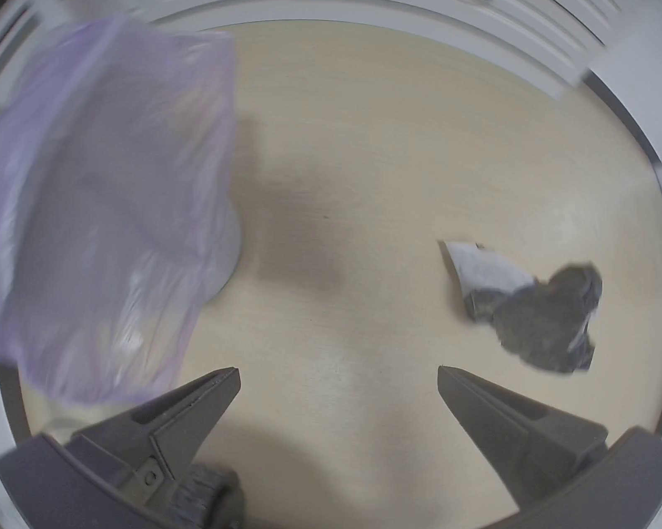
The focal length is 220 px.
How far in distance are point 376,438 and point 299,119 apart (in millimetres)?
468

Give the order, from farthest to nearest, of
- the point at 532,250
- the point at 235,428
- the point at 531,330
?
the point at 532,250
the point at 235,428
the point at 531,330

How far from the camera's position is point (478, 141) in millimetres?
296

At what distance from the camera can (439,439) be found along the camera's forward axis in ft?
0.750

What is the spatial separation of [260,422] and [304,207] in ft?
0.934

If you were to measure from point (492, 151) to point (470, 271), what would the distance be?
24.4 cm

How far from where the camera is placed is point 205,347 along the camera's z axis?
0.247 meters

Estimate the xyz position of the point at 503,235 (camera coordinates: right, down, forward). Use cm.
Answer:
(26.0, -4.5, 27.2)

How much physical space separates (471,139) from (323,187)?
0.274m

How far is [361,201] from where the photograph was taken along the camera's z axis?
27.6 centimetres

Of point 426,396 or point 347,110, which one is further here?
point 347,110

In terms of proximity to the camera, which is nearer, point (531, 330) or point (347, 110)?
point (531, 330)

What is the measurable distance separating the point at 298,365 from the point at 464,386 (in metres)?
0.213

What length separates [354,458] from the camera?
8.87 inches

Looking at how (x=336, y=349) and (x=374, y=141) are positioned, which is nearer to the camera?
(x=336, y=349)

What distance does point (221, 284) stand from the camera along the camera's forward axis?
254mm

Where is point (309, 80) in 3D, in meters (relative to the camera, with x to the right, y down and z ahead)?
(-0.039, -0.327, 0.312)

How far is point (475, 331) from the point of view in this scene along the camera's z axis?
0.252m

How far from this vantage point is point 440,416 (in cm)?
23.4

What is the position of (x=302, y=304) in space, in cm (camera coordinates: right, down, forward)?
(-3.5, 4.8, 25.7)

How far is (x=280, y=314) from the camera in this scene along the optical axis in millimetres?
255

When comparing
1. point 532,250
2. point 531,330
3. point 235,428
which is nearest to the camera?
point 531,330

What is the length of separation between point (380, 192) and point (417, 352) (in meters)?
0.213
